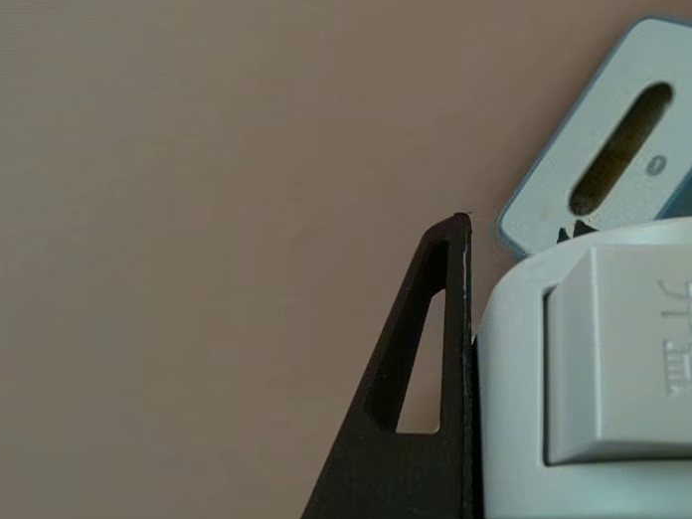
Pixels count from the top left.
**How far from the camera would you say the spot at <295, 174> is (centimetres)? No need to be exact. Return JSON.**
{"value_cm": 40}

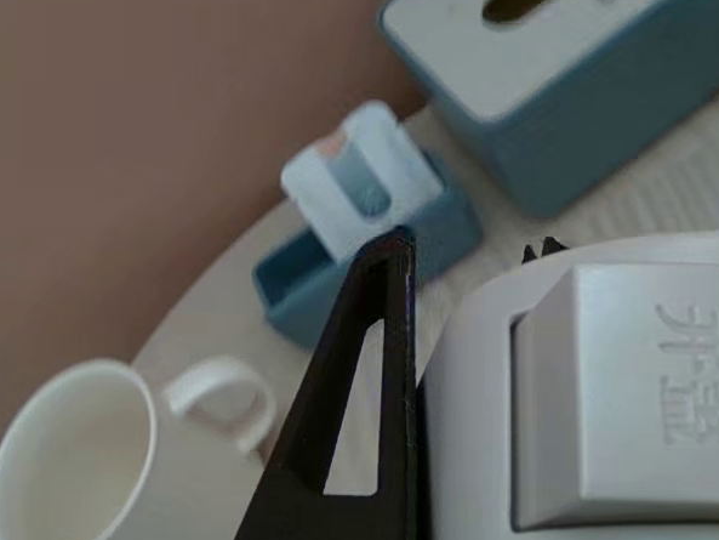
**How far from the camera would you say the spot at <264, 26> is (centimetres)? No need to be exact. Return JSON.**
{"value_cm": 43}

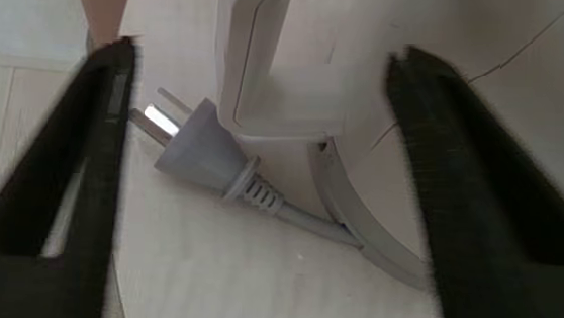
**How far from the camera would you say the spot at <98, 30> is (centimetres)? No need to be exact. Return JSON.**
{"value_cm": 100}

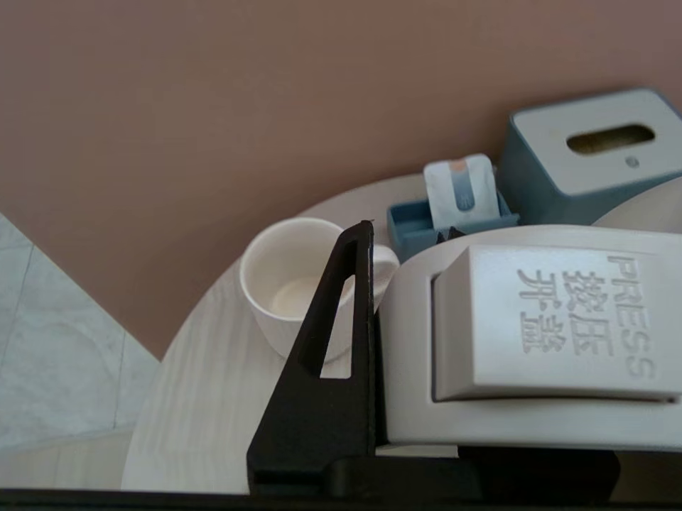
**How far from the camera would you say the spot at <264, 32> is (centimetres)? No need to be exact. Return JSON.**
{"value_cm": 38}

